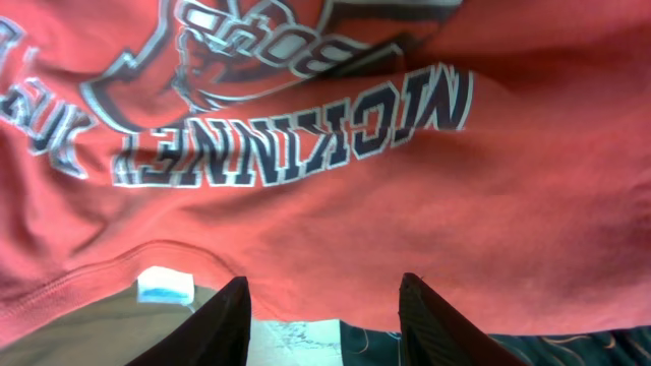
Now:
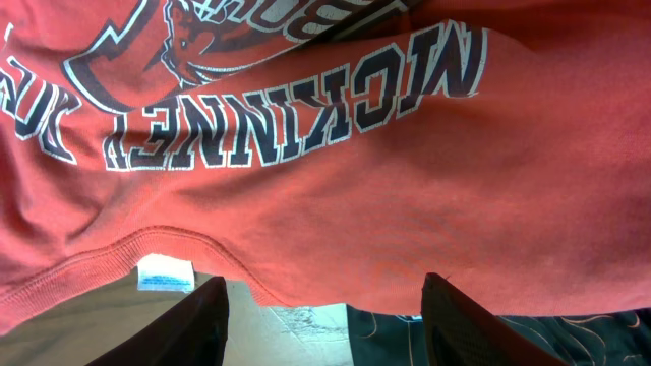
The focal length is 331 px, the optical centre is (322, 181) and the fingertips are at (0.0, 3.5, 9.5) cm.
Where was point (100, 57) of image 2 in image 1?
[116, 81]
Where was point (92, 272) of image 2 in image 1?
[94, 285]
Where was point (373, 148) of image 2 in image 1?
[369, 174]
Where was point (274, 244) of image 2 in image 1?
[273, 261]
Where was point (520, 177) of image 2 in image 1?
[503, 205]
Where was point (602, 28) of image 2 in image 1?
[574, 77]
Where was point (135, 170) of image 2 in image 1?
[143, 186]
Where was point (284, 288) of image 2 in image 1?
[281, 303]
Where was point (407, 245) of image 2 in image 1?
[398, 265]
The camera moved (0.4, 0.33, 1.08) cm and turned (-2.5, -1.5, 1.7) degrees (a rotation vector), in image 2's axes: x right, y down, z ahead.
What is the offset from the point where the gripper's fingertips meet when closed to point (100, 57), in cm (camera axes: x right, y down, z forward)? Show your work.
In image 1: (116, 81)
Lens distortion: small
Corrected for the turn = (116, 81) rotated by (2.5, 1.5, -1.7) degrees = (122, 73)
Parallax in x = 122 - 100 = 22 px
Pixels from centre = 122 - 322 = -200 px
Depth = (focal length * move right - pixels from centre * move ahead) / parallax = (331 * 0.4 - (-200) * 1.08) / 22 = (132.4 - (-216)) / 22 = 348.4 / 22 = 15.8 cm
Right of the camera = (x - centre x) * depth / focal length = (100 - 322) * 15.8 / 331 = -10.6 cm
Down from the camera = (y - centre y) * depth / focal length = (57 - 181) * 15.8 / 331 = -5.9 cm
From the fingertips = (right, down, depth) - fingertips = (-10.6, -5.9, 15.8) - (0.0, 3.5, 9.5) = (-10.6, -9.4, 6.3) cm
Would the fingertips close on that exact spot? no
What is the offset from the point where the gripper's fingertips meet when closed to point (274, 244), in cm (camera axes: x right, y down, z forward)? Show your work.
In image 1: (273, 261)
Lens distortion: small
Corrected for the turn = (273, 261) rotated by (2.5, 1.5, -1.7) degrees = (284, 247)
Parallax in x = 284 - 274 = 10 px
Pixels from centre = 284 - 322 = -38 px
Depth = (focal length * move right - pixels from centre * move ahead) / parallax = (331 * 0.4 - (-38) * 1.08) / 10 = (132.4 - (-41.04)) / 10 = 173.44 / 10 = 17.3 cm
Right of the camera = (x - centre x) * depth / focal length = (274 - 322) * 17.3 / 331 = -2.5 cm
Down from the camera = (y - centre y) * depth / focal length = (244 - 181) * 17.3 / 331 = 3.3 cm
From the fingertips = (right, down, depth) - fingertips = (-2.5, 3.3, 17.3) - (0.0, 3.5, 9.5) = (-2.5, -0.2, 7.8) cm
Would the fingertips close on that exact spot? no
